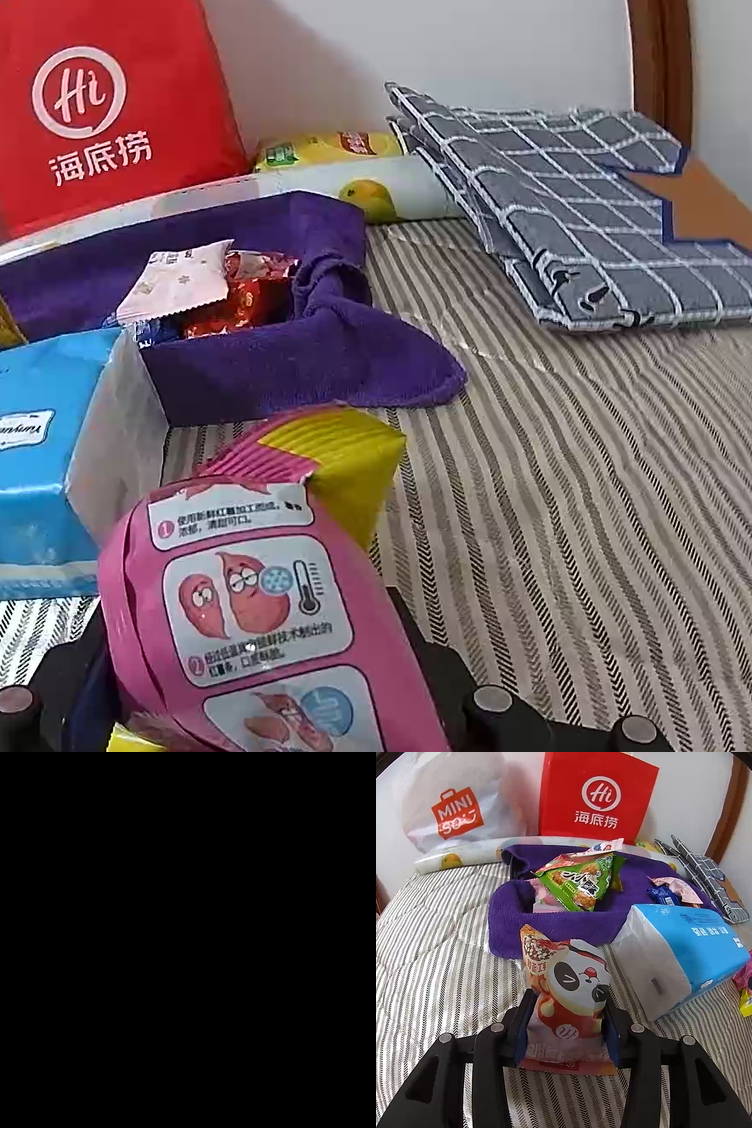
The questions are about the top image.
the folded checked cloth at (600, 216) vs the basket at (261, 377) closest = the basket
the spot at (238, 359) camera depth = 7.7 inches
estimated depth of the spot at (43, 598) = 5.3 inches
